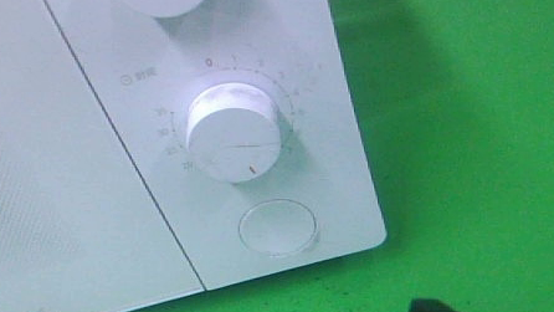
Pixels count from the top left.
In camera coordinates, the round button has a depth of 28.6 centimeters.
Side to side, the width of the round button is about 3.6 centimeters.
